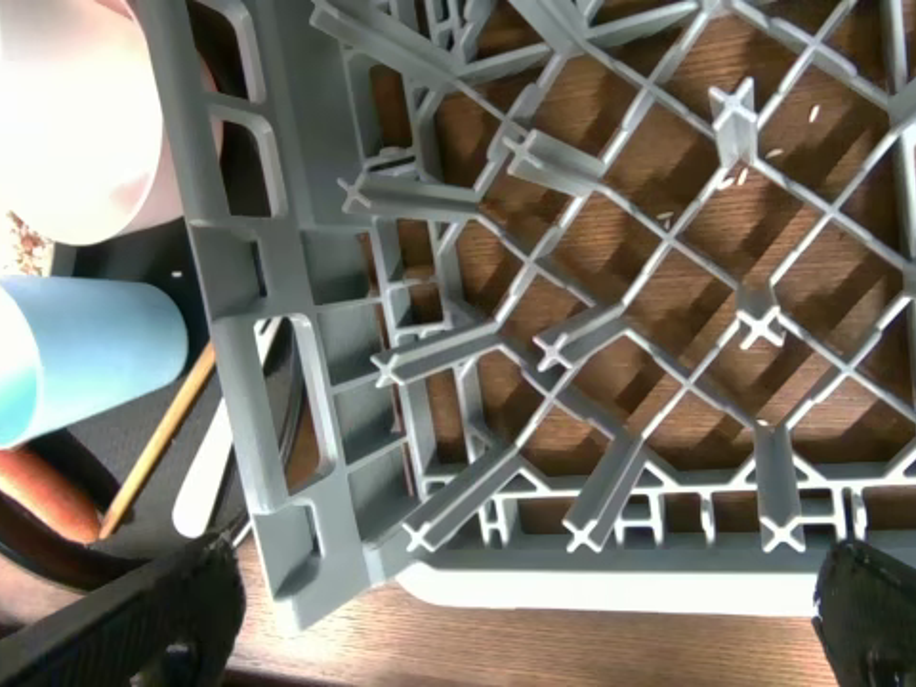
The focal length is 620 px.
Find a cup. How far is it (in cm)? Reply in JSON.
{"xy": [50, 346], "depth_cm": 25.6}
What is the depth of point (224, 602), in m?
0.09
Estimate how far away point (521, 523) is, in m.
0.28
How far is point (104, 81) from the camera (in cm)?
31.9
